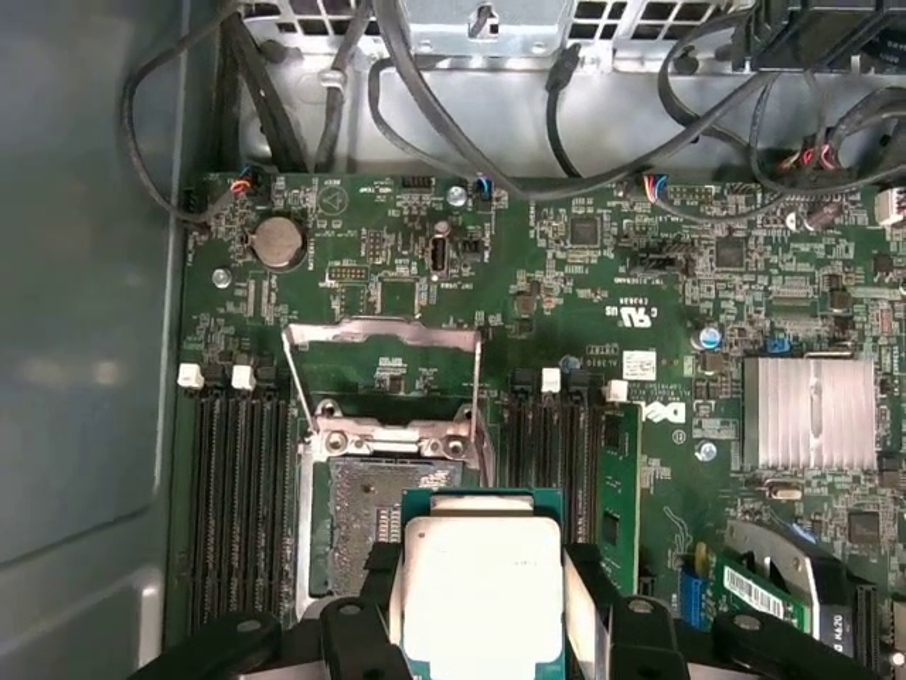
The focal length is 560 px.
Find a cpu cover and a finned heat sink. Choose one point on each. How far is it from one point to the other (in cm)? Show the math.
Cpu cover: at (384, 335), depth: about 22.6 cm
Finned heat sink: at (807, 410), depth: about 20.9 cm
Gap across the image: about 16.3 cm
Depth gap = 22.6 - 20.9 = 1.7 cm
Distance = sqrt(gap across the image^2 + depth gap^2) = sqrt(16.3^2 + 1.7^2) = 16.4 cm
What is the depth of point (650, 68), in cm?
24.7
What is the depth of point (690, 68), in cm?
24.3
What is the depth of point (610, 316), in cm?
22.3
